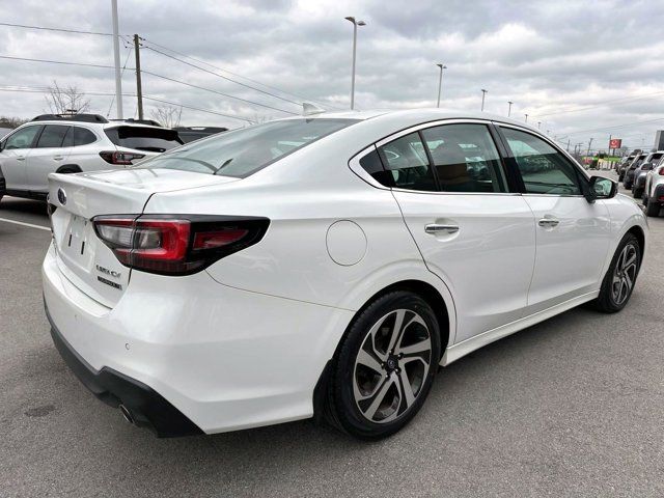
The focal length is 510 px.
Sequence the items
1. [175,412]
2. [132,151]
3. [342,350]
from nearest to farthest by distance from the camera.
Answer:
[175,412] < [342,350] < [132,151]

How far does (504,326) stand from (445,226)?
3.21 ft

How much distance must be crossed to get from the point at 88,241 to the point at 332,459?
148 cm

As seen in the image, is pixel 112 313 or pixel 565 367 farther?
pixel 565 367

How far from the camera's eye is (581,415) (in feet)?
9.12

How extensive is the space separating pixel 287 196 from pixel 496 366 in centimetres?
206

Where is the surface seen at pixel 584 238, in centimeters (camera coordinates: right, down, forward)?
(181, -8, 365)

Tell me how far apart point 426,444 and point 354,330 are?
29.6 inches

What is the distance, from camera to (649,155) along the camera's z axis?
1944cm

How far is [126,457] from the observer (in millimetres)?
2352

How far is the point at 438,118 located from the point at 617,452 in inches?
75.2

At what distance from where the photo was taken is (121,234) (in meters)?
1.93

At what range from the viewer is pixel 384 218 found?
230 centimetres

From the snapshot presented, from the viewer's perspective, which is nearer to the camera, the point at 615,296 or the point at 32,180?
the point at 615,296

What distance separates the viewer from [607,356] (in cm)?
357

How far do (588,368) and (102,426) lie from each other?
9.69 ft

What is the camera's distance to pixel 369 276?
2.22 meters

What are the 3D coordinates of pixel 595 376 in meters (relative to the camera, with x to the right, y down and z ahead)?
(1.68, 0.81, 3.26)

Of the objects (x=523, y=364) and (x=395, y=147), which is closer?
(x=395, y=147)

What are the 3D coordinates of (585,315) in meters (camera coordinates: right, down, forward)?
(2.18, 0.57, 4.39)

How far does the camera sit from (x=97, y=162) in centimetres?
815

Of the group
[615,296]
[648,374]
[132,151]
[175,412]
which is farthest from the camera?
[132,151]

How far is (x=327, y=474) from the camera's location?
2266 millimetres
